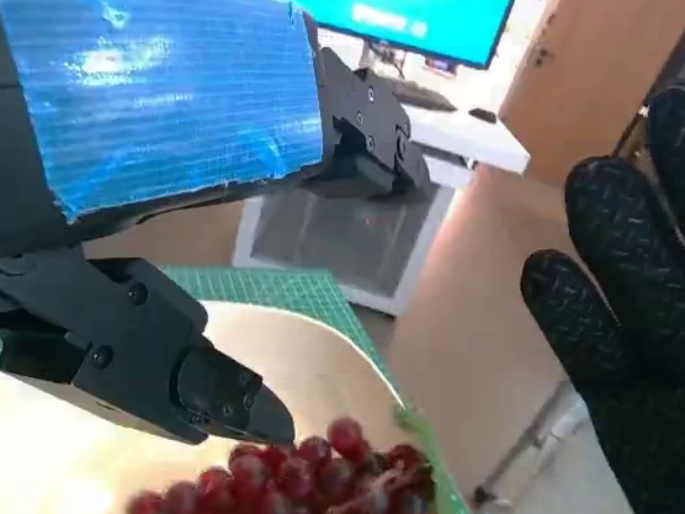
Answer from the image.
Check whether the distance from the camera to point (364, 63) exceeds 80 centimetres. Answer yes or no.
yes
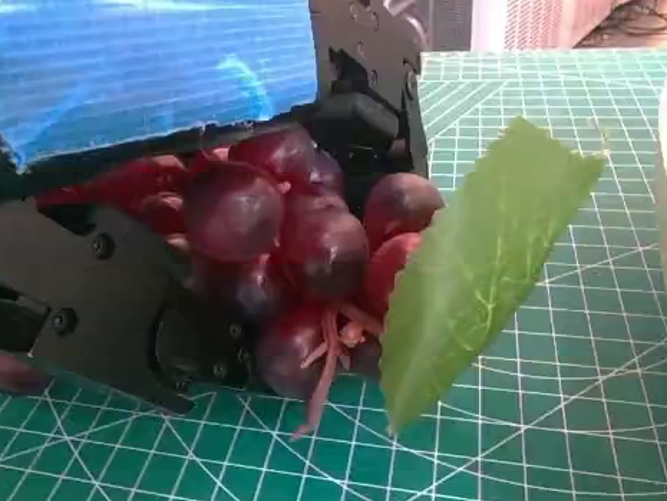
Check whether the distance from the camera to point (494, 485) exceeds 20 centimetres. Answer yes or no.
no
